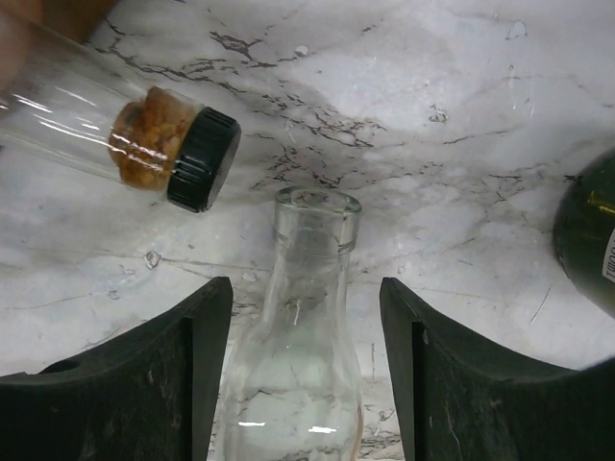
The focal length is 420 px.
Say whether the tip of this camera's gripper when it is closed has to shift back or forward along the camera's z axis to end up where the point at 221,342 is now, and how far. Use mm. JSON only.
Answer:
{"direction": "back", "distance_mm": 19}

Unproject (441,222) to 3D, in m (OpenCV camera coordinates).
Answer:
(0.057, -0.003, 0.176)

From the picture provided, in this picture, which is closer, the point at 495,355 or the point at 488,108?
the point at 495,355

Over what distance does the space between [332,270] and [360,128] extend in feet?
0.19

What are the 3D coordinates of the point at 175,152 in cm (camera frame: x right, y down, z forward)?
(-3.3, -2.0, 10.7)

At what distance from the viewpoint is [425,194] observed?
17.1cm

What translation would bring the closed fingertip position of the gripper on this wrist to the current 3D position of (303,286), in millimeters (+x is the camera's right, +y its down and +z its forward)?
(-2, 4, 25)

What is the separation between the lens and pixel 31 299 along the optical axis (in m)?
0.18

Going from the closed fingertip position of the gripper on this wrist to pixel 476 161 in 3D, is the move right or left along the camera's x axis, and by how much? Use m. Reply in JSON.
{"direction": "right", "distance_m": 0.069}

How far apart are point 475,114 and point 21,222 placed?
18.7 centimetres

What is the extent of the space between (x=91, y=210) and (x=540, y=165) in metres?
0.18

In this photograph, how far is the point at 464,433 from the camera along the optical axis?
6.3 cm

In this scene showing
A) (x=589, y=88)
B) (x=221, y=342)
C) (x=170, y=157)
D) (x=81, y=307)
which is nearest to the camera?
(x=170, y=157)

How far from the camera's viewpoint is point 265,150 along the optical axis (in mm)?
164

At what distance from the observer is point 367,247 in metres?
0.18

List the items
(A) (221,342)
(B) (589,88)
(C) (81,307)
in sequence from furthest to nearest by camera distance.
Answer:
1. (C) (81,307)
2. (B) (589,88)
3. (A) (221,342)

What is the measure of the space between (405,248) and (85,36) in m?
0.14

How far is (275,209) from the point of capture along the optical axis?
16.9cm

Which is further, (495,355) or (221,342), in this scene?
(221,342)

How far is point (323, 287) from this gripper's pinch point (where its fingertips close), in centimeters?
2.6

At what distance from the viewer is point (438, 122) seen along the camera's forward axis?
16.2 cm

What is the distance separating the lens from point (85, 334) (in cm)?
19.1

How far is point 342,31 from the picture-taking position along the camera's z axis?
15.0 centimetres

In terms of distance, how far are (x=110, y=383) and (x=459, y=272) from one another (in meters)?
0.16

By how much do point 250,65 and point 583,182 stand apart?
0.458 ft

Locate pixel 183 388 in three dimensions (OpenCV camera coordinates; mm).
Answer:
(-28, 36, 95)

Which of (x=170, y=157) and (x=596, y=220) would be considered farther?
(x=596, y=220)
